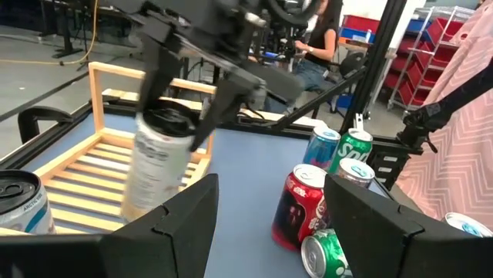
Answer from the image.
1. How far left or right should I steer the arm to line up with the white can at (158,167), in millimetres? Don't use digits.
Left by ninety-four millimetres
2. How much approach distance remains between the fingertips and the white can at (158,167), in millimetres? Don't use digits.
One hundred eleven millimetres
